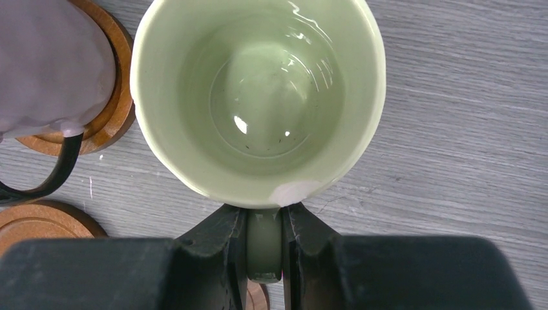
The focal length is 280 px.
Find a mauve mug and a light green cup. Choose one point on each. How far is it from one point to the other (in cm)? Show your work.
Mauve mug: pixel (57, 66), depth ≈ 13.3 cm
Light green cup: pixel (259, 71), depth ≈ 14.0 cm
Gap across the image ≈ 9.7 cm
Depth gap = 14.0 - 13.3 = 0.7 cm
Total distance = √(gap across the image² + depth gap²) = √(9.7² + 0.7²) = 9.7 cm
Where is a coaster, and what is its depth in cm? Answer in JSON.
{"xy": [109, 125], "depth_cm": 18.8}
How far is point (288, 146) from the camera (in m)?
0.144
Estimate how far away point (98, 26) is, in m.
0.174
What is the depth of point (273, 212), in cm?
10.7
